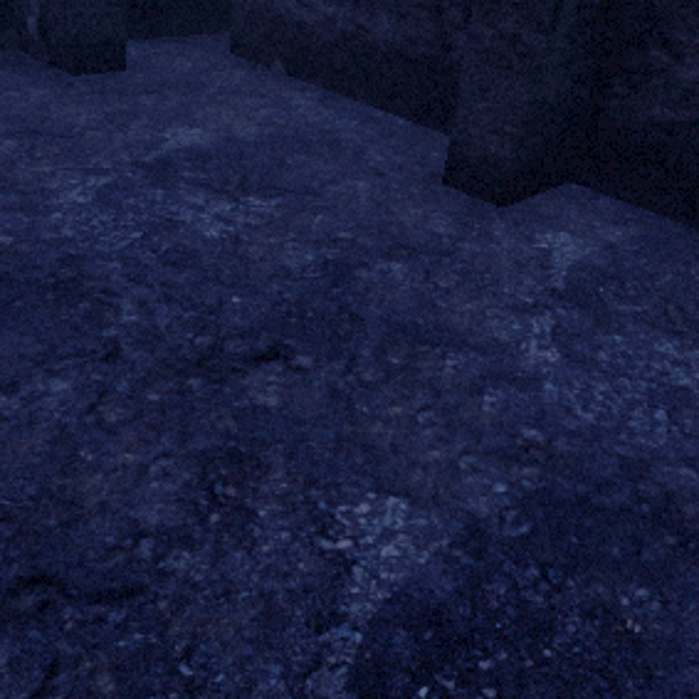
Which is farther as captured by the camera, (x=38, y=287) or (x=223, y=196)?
(x=223, y=196)

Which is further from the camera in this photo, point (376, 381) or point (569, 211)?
point (569, 211)

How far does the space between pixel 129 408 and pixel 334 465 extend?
3.21 feet

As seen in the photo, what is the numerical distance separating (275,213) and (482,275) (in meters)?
1.56

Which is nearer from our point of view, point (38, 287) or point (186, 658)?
point (186, 658)

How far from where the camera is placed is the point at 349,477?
3422mm

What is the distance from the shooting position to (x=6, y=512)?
305 cm

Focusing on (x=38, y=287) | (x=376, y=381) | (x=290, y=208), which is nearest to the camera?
(x=376, y=381)

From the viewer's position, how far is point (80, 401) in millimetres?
3643

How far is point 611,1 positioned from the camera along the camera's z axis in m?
6.02

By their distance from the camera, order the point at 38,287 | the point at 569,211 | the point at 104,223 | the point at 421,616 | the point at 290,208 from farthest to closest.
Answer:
the point at 569,211, the point at 290,208, the point at 104,223, the point at 38,287, the point at 421,616

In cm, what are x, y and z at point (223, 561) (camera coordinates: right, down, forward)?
(-46, 77, 297)

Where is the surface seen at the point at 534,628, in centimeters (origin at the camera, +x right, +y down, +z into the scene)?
(67, 99, 288)

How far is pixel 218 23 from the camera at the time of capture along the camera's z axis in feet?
33.4

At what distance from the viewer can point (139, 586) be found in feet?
9.32

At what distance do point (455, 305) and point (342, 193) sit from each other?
1.74m

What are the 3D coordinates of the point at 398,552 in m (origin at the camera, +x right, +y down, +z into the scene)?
(0.19, 0.77, 3.11)

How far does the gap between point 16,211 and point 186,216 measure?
1092mm

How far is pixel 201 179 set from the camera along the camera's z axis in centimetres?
601

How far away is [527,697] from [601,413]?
1.75 meters

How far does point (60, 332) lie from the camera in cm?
408

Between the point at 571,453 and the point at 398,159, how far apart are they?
3903 millimetres

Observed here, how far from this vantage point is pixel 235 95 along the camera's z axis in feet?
26.2
